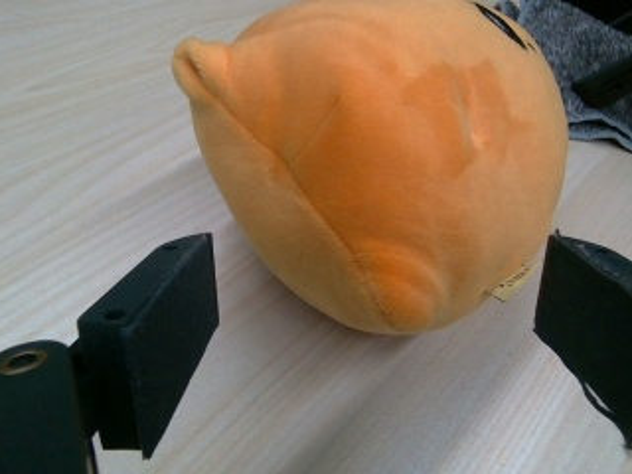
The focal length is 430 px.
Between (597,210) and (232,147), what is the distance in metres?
0.223

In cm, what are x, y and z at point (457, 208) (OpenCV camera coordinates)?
(3.8, -0.8, 11.3)

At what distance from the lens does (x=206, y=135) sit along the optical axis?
0.116m

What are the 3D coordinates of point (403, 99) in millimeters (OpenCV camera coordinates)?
(23, -36, 110)

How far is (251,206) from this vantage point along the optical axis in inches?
4.76

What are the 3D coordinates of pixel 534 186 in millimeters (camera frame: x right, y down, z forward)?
(61, -14, 116)

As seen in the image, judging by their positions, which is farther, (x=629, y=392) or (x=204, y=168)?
(x=204, y=168)

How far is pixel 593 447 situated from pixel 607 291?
0.416 ft

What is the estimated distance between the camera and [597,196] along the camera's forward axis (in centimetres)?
24.9

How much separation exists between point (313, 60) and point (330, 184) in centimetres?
3.3

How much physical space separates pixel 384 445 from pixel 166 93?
21.8 cm

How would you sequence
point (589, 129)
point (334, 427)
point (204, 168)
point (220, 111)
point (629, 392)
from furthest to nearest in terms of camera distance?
point (589, 129)
point (204, 168)
point (334, 427)
point (220, 111)
point (629, 392)

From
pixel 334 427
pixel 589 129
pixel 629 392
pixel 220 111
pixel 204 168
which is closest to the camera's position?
pixel 629 392

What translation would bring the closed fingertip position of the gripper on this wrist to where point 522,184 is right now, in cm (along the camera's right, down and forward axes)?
(4.3, -2.2, 0.6)

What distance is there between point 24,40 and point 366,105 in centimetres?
25.9

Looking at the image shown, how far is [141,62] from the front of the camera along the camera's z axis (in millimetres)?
267

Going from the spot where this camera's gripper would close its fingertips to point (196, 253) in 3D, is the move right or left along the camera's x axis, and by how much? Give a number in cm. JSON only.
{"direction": "left", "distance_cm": 4.1}

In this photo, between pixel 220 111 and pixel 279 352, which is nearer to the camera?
pixel 220 111

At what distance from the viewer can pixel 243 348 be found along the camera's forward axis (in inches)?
6.67

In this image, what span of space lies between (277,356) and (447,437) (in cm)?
7.1

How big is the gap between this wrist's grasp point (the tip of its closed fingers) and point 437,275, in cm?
1.8

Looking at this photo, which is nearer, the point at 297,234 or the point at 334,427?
the point at 297,234

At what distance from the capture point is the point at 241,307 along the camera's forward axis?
180mm

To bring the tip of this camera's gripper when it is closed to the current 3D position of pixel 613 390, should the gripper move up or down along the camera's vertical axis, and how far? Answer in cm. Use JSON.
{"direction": "down", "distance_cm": 1.9}

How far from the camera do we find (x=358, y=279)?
0.116 m

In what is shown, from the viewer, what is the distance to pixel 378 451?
15.3cm

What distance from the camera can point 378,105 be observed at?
0.355ft
